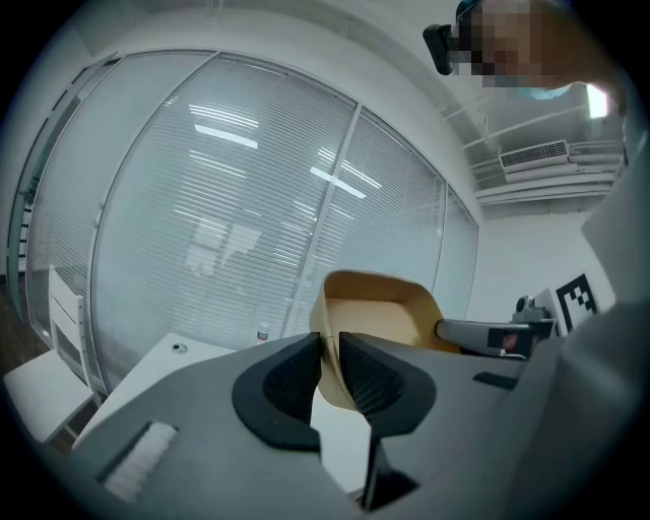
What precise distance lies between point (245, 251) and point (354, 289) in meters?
0.581

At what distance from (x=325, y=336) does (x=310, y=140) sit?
907mm

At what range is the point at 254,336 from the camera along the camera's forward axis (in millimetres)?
620

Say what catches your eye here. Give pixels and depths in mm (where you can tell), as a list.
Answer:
- container (377, 315): 172 mm
- table (152, 371)

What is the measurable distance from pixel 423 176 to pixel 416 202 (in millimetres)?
297

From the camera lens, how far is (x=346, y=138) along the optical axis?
76.0cm

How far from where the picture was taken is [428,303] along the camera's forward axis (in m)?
0.182

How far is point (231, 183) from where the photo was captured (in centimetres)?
56.5

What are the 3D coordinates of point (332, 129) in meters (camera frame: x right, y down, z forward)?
(0.038, -0.763, 0.740)

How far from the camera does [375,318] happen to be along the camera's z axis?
0.553ft

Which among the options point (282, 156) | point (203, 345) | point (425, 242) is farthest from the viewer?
point (425, 242)

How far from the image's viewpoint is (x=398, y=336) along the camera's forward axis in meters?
0.167

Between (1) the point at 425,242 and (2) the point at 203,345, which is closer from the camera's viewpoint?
(2) the point at 203,345

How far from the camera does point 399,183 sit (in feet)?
3.084

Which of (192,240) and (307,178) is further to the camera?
(307,178)

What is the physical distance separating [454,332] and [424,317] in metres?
0.053

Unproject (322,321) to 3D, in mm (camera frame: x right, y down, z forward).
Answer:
(-3, 48, 112)

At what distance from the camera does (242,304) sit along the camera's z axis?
1.977 feet
